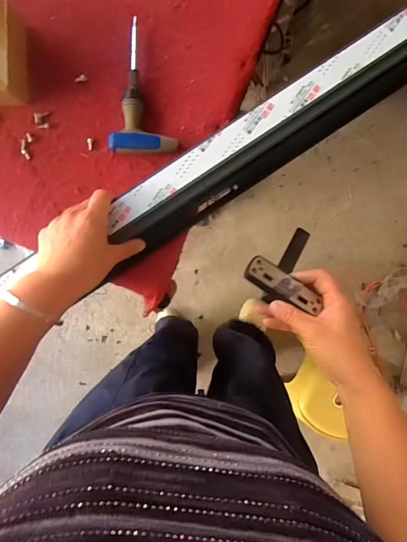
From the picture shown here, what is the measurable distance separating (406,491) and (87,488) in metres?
0.279

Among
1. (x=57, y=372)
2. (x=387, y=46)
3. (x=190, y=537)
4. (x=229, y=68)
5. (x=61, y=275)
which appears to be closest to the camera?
(x=190, y=537)

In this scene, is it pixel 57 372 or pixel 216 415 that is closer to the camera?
pixel 216 415

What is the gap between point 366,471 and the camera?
1.075ft

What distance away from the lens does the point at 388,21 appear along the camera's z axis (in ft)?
1.388

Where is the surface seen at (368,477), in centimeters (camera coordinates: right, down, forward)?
(15.5, 19.4, 32.4)

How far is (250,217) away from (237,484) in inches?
46.19

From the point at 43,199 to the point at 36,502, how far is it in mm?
397

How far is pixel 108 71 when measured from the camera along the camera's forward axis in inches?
18.94

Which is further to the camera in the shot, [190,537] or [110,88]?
[110,88]

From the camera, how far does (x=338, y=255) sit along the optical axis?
1.346 meters

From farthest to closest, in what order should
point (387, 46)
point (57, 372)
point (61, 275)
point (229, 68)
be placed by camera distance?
point (57, 372), point (229, 68), point (387, 46), point (61, 275)

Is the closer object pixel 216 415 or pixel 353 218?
pixel 216 415

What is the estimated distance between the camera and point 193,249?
1.320m

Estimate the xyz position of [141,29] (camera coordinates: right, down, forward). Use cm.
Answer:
(-8.6, -33.5, 47.8)

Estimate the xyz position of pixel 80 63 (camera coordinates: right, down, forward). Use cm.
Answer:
(-17.1, -28.9, 47.8)

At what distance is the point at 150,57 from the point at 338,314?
0.420 metres

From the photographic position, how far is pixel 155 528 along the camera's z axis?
0.165 m

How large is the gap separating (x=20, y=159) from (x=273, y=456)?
478mm

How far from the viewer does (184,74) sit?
47.7 cm

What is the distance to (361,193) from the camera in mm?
1357

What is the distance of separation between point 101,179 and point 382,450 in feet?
1.486

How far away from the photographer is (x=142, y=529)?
164mm
